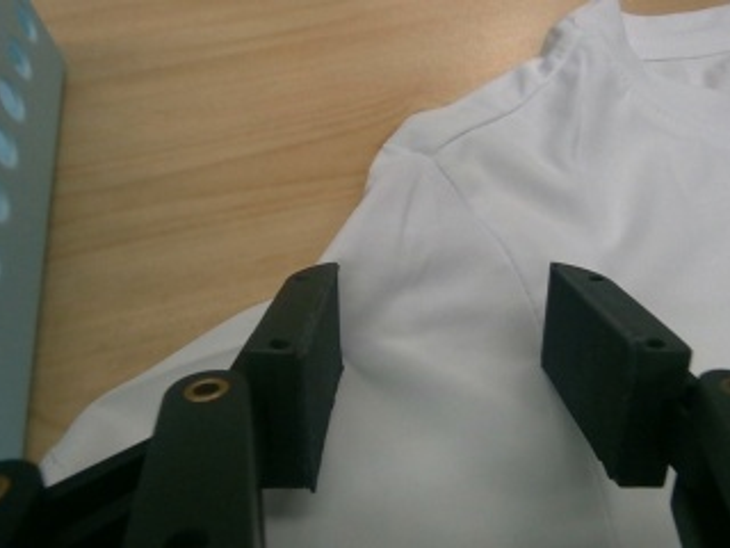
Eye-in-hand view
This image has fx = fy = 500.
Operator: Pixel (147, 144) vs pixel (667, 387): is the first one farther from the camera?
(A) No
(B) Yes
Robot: B
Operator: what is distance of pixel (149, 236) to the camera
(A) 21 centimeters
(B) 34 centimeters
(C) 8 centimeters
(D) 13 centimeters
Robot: D
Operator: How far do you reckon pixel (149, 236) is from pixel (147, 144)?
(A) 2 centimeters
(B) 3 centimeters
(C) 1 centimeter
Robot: B
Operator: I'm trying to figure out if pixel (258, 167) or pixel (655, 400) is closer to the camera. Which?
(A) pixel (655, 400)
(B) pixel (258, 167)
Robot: A
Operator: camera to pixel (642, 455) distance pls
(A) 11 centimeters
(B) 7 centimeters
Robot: B
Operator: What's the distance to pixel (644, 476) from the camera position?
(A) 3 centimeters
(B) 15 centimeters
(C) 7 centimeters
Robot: C
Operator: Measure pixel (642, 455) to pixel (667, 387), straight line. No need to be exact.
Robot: 1 centimeter
